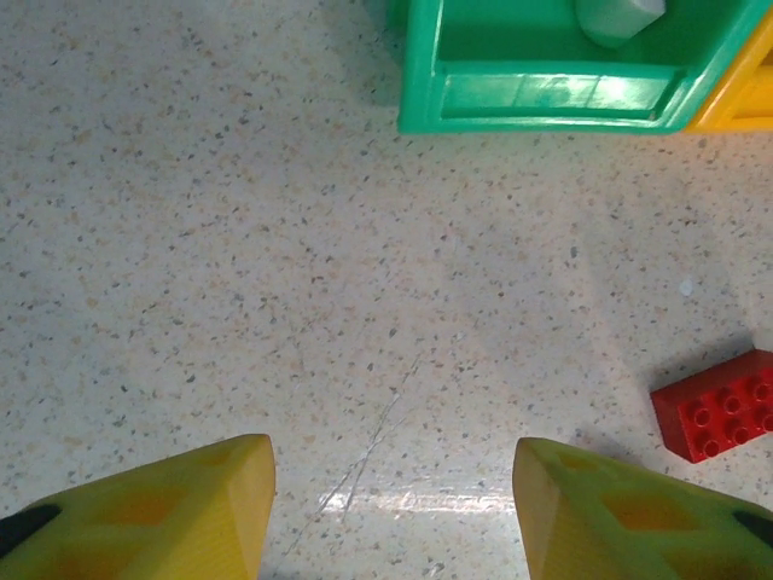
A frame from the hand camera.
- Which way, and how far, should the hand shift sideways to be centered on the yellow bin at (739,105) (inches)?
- 5.5 inches to the right
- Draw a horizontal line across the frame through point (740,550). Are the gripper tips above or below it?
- Above
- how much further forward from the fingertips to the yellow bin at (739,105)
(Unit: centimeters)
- About 13.6 centimeters
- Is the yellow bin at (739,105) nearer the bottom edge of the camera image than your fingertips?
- No
